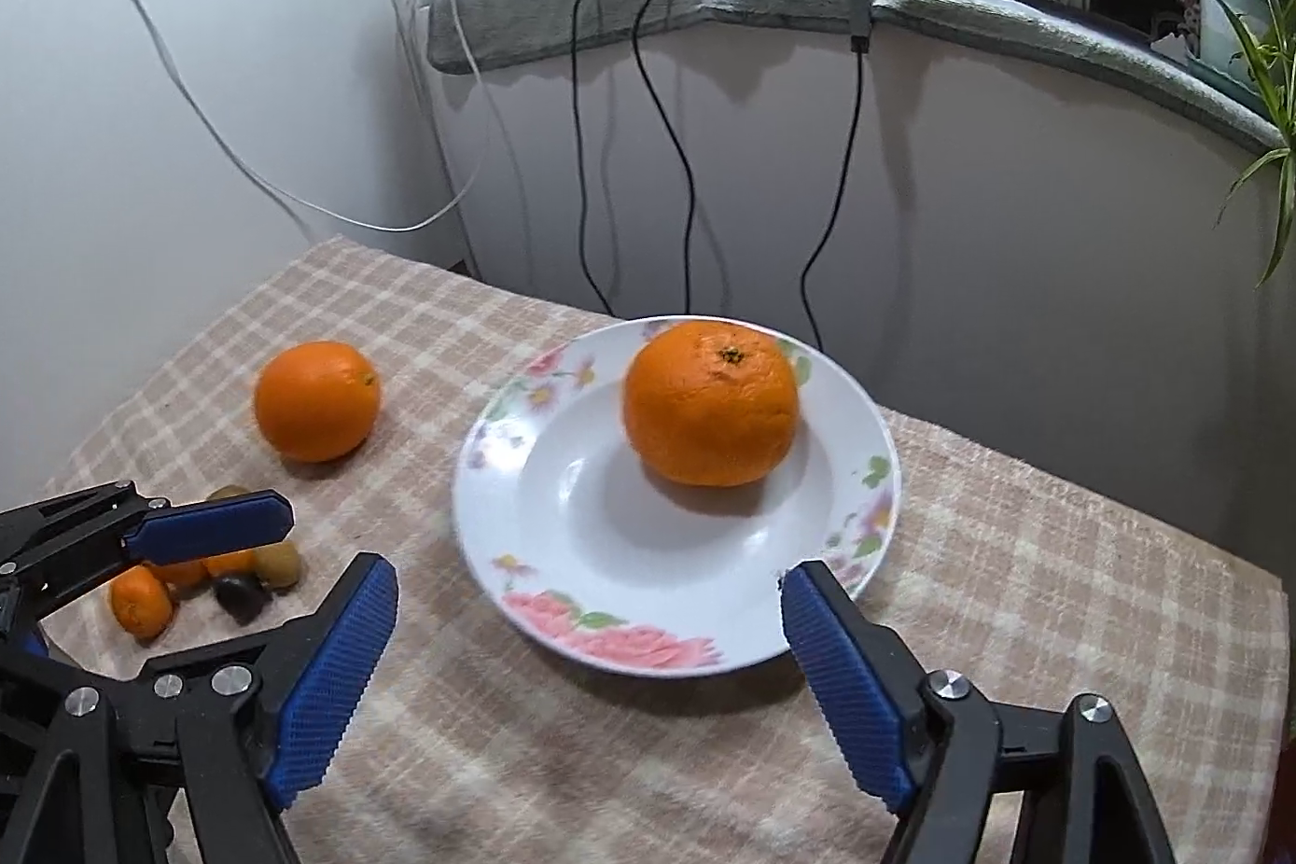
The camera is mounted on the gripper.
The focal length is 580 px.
Assuming the large orange at <708, 393> stays put, should the floral white plate at <640, 574> be carried down or up in the picture to reach it?
up

I need to know whether the large orange at <708, 393> is narrow enough for fingers that open to 2.9cm. Is it? (yes/no)
no

